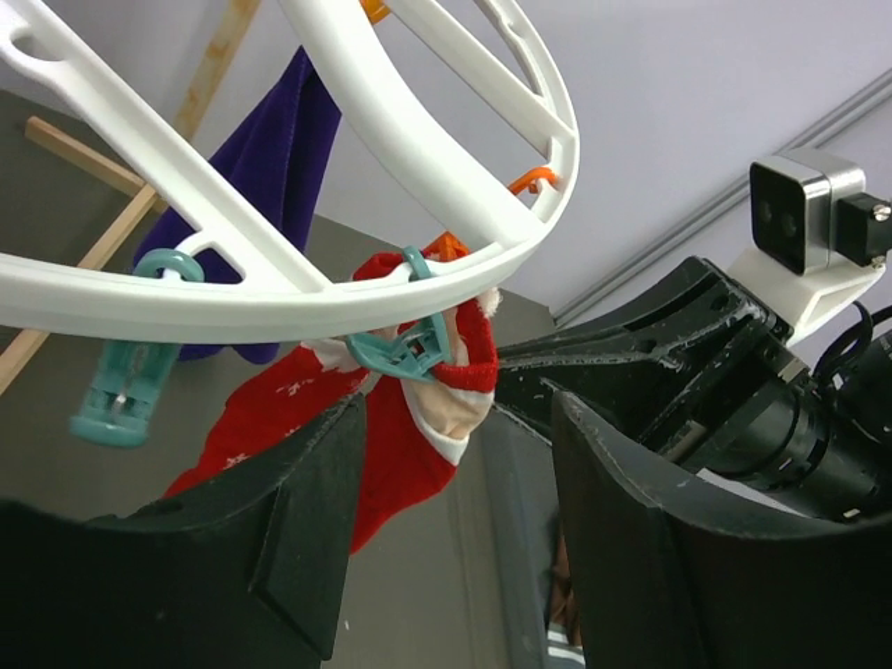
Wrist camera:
Distance the end effector must still advance to come level with the red Santa sock at (420, 428), in centimeters? Reply in plain English.
Something like 3.2 cm.
Left or right of the claw is the red Santa sock at (420, 428)? Reply in plain English.
That's left.
Before grasping the teal clip at (134, 368), does the gripper need to go left? Write 1 for yes and 0 for no.
1
